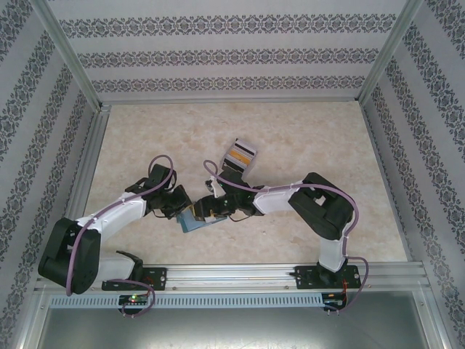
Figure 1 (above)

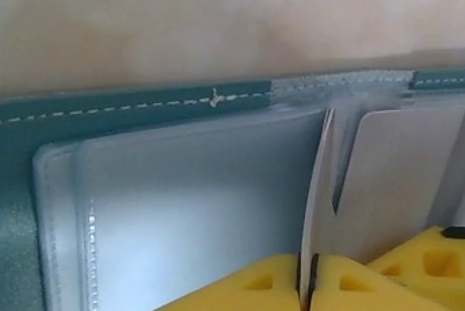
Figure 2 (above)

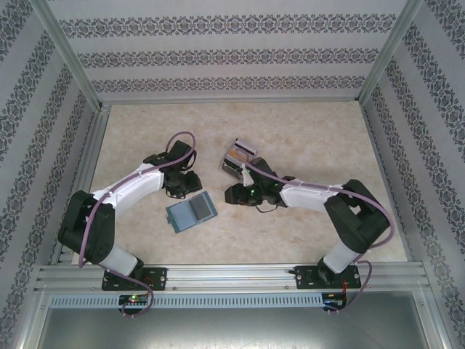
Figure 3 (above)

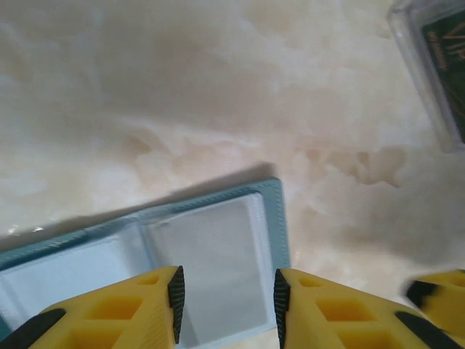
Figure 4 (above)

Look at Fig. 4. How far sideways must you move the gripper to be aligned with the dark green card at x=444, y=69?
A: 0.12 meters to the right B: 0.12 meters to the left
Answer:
A
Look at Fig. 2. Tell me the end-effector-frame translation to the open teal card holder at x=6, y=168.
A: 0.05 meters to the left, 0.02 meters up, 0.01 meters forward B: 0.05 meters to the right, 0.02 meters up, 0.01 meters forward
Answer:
A
